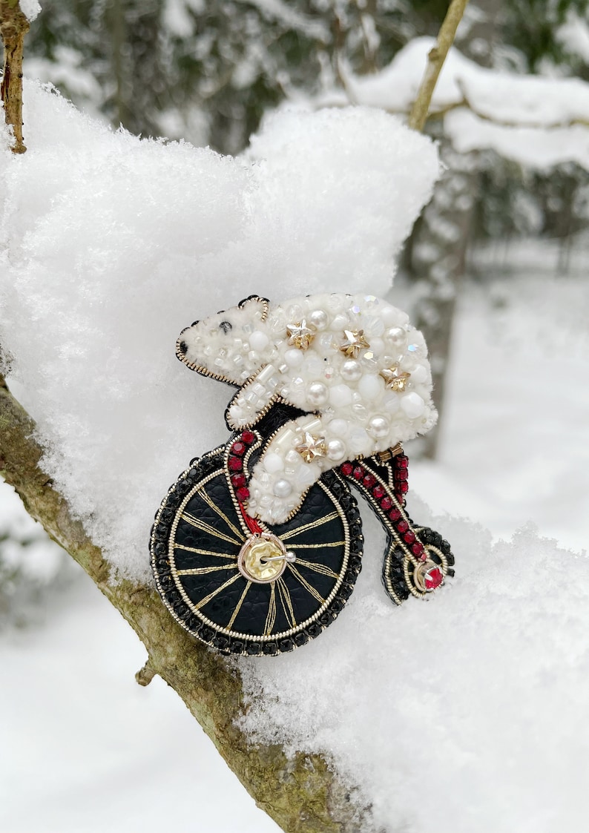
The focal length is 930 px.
the beaded brooch seen at column 296, row 471 aperture needed:
0.05 metres
the white beaded bear seen at column 319, row 380 grasp width:
0.05 metres
the beaded brooch seen at column 296, row 471 camera distance:
0.17 metres
the large black wheel seen at column 254, row 563_width:
0.04 metres
range to the red rhinestone row seen at column 387, row 501:
0.18 metres
